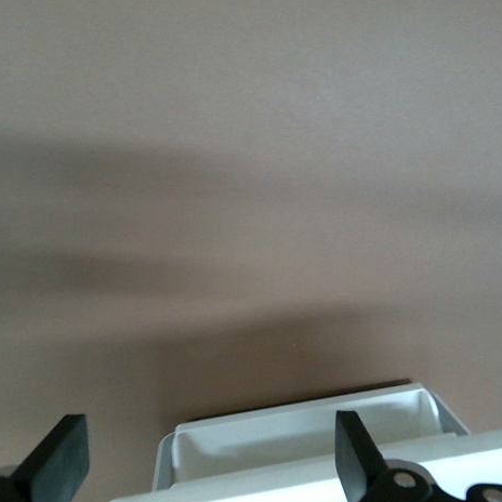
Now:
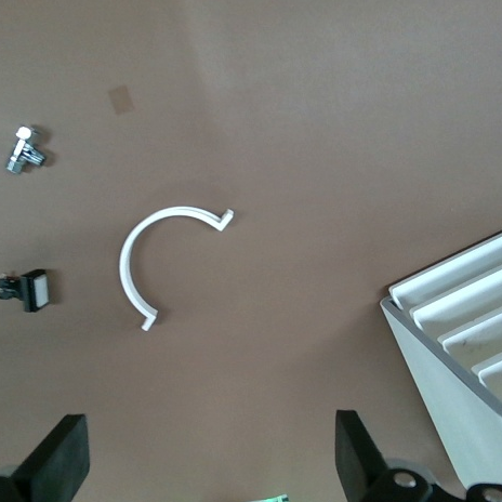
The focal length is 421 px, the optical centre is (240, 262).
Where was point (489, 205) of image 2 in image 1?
[341, 352]
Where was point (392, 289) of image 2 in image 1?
[179, 428]
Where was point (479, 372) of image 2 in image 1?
out of view
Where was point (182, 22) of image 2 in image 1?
out of view
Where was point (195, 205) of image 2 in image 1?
out of view
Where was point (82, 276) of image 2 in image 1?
out of view
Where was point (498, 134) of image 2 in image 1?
[377, 267]
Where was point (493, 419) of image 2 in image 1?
out of view
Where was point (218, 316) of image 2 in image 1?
out of view
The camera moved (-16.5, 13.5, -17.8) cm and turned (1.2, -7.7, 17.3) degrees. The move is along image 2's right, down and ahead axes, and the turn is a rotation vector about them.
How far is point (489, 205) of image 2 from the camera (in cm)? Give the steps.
In image 1: (341, 352)
Lens distortion: small
With the camera's turn undone = (341, 352) rotated by (-1.2, 7.7, -17.3) degrees = (428, 321)
Shift in y = 321 - 205 = 116 px
Pixels from centre = 321 - 262 = 59 px
Depth = (focal length * move down - pixels from centre * move ahead) / shift = (421 * 13.5 - 59 * (-17.8)) / 116 = (5683.5 - (-1050.2)) / 116 = 6733.7 / 116 = 58.0 cm
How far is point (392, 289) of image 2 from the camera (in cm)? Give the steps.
In image 1: (179, 428)
Lens distortion: small
With the camera's turn undone = (179, 428) rotated by (-1.2, 7.7, -17.3) degrees = (288, 440)
Shift in y = 440 - 289 = 151 px
Pixels from centre = 440 - 262 = 178 px
Depth = (focal length * move down - pixels from centre * move ahead) / shift = (421 * 13.5 - 178 * (-17.8)) / 151 = (5683.5 - (-3168.4)) / 151 = 8851.9 / 151 = 58.6 cm
